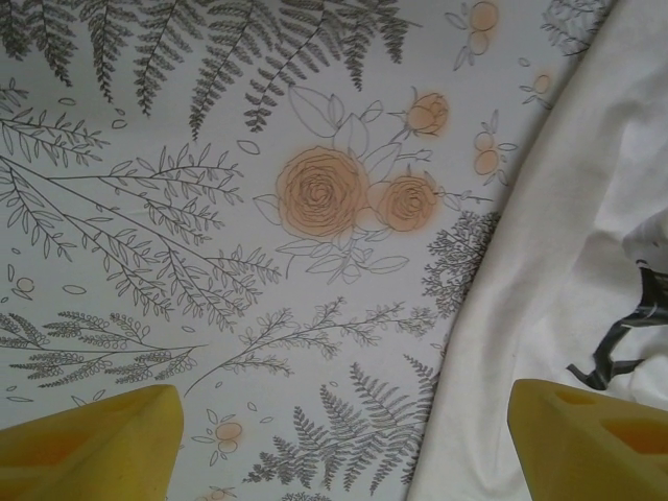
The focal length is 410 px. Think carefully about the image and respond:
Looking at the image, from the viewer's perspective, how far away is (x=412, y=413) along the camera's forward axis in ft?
0.78

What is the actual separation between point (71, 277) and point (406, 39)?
0.16m

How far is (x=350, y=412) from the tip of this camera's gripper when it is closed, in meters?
0.14

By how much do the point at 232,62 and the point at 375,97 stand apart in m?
0.06

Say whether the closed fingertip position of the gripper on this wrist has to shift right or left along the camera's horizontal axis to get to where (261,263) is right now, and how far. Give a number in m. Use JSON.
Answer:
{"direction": "left", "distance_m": 0.035}

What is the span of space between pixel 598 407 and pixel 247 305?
141 millimetres

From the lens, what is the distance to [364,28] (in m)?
0.16

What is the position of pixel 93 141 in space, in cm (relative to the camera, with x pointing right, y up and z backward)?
(-8.8, 4.0, -14.5)

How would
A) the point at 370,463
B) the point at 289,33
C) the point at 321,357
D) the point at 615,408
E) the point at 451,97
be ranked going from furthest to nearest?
1. the point at 370,463
2. the point at 321,357
3. the point at 451,97
4. the point at 289,33
5. the point at 615,408

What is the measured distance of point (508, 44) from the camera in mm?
174

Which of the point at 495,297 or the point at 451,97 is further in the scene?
the point at 495,297

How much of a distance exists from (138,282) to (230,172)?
2.34 inches

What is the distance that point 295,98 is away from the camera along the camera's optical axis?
0.520 feet

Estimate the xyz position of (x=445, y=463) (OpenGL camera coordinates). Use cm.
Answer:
(6.9, -13.7, -26.0)

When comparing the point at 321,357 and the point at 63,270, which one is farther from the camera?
the point at 321,357

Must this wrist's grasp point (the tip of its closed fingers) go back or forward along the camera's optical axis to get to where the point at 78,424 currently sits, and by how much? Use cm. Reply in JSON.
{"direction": "back", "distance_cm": 2.2}

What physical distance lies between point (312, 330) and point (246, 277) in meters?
0.04

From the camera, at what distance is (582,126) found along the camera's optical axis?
0.651 ft

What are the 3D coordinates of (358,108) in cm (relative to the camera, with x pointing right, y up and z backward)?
(0.9, 5.9, -16.6)

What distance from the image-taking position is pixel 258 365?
0.644ft

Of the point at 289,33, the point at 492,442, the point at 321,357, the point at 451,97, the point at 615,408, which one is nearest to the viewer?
the point at 615,408

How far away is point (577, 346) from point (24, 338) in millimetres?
293

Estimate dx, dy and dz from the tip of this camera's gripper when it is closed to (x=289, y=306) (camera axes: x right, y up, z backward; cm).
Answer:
(-2.4, 0.9, -9.6)

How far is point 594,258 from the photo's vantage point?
0.23m

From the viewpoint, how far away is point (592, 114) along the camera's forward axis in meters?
0.20

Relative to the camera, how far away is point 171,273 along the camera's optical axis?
0.17 metres

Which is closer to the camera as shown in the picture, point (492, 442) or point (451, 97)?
point (451, 97)
